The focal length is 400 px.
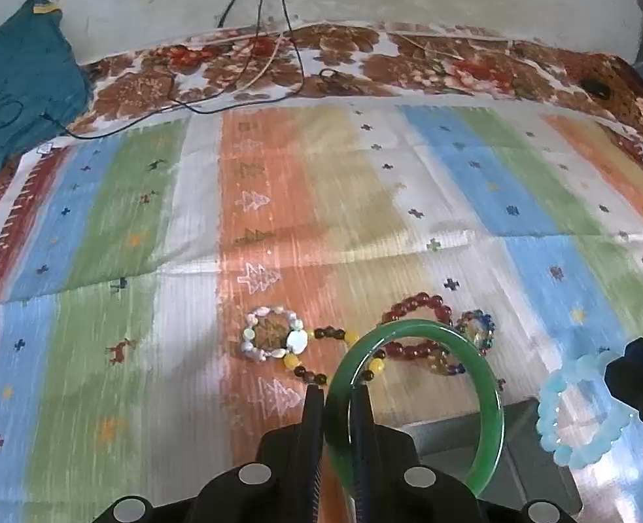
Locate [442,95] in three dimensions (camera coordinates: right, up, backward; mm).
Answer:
(252, 358, -778)

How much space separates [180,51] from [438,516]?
106.5 cm

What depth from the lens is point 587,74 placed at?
2.923 feet

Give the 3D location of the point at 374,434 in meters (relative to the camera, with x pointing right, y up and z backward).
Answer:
(0.013, -0.042, -0.091)

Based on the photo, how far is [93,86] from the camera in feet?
2.558

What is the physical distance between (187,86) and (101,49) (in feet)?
1.276

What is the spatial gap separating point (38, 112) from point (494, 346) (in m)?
0.919

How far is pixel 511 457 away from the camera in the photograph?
25.3 cm

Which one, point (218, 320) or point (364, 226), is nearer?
point (218, 320)

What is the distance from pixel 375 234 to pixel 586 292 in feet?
0.856

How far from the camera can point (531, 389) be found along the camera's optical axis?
0.308m

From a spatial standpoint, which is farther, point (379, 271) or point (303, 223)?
point (303, 223)

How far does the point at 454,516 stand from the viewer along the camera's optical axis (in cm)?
5.9

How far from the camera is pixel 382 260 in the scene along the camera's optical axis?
0.422m

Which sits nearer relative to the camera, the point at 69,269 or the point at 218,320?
the point at 218,320

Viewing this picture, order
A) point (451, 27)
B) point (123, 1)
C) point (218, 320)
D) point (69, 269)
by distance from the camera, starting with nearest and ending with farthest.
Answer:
point (218, 320)
point (69, 269)
point (123, 1)
point (451, 27)

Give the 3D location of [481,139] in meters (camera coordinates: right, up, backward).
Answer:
(0.275, 0.217, -0.641)

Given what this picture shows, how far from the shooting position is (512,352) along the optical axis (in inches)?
13.32

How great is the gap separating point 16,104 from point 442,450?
969 mm

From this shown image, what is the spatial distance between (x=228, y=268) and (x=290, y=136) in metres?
0.289

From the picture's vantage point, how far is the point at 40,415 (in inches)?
10.99

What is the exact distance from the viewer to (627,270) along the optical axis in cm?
42.5

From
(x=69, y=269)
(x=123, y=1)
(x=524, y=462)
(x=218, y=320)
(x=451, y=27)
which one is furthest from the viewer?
(x=451, y=27)
